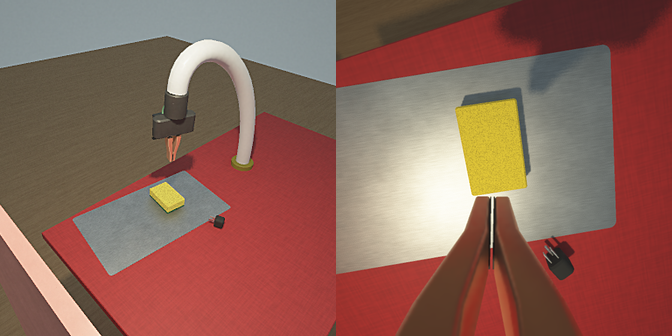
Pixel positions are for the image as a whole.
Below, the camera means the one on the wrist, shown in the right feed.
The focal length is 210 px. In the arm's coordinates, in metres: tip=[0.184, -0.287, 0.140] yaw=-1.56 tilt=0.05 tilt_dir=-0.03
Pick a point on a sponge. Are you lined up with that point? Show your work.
Sponge: pixel (492, 146)
Spot straight below the gripper: (492, 159)
Gap right in the image ~ -0.001 m
Gap up in the image ~ 0.016 m
Image right, in the arm's axes = (cos(yaw), sin(yaw)) = (cos(-1.56), sin(-1.56)) = (0.011, -1.000)
Image up, in the arm's axes = (-sin(yaw), cos(yaw)) = (1.000, 0.011)
Move = gap right * image right + gap up * image up = -0.001 * (0.011, -1.000) + 0.016 * (1.000, 0.011) = (0.016, 0.001) m
New position = tip + move = (0.184, -0.287) + (0.016, 0.001) = (0.200, -0.286) m
Distance to move = sqrt(0.016**2 + 0.001**2) = 0.016 m
Lined up (within 0.02 m)? 0.016 < 0.02, so yes
